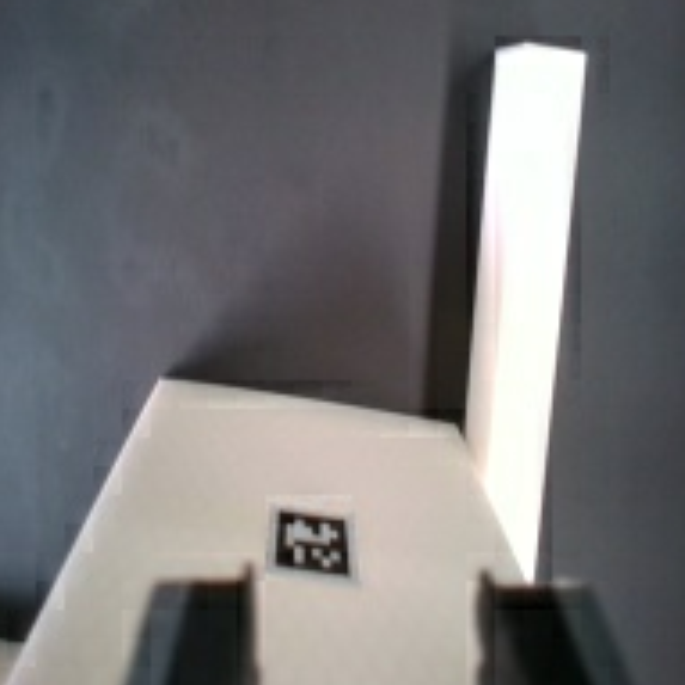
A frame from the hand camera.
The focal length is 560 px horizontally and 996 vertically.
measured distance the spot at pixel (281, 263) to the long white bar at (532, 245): 9.2 centimeters
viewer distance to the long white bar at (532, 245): 19.5 centimeters
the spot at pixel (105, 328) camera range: 21.9 centimeters
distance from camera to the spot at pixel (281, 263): 22.0 centimeters
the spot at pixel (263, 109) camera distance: 21.2 centimeters
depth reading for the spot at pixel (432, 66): 21.4 centimeters
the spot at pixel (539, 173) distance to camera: 19.2 centimeters
